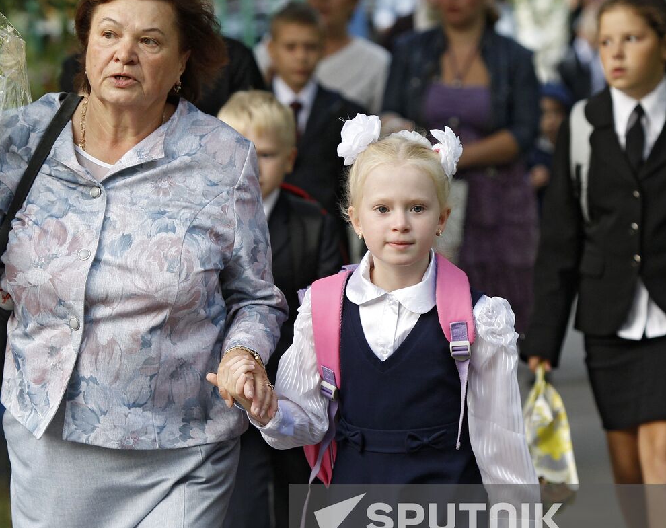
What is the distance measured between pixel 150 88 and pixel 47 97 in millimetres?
442

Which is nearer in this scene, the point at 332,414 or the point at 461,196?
the point at 332,414

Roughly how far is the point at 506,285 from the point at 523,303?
0.15 metres

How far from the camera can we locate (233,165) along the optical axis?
701 cm

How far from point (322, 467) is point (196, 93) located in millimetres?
1048

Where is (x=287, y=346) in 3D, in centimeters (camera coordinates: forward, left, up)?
(892, 14, -25)

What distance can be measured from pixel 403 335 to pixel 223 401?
0.47 m

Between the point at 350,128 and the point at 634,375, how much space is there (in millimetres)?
2711

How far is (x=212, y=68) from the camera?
7.45 m

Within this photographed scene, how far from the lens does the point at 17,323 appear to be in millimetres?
6882

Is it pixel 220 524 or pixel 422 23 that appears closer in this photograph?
pixel 220 524

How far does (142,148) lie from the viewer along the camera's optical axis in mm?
6857

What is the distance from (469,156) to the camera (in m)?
13.7

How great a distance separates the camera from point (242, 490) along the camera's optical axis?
30.2 feet

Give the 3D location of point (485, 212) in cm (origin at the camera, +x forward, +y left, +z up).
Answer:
(1414, -74, 25)

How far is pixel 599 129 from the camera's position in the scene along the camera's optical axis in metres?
9.87

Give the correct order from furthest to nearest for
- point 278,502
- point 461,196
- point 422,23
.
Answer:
point 422,23 > point 461,196 > point 278,502

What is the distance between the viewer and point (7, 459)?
43.7ft

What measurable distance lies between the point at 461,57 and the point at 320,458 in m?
7.10

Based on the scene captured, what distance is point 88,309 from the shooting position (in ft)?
21.8

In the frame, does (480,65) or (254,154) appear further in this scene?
(480,65)

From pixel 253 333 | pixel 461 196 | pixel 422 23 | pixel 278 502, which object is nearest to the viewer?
pixel 253 333

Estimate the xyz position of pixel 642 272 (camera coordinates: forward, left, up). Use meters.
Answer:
(9.59, -1.02, -0.03)
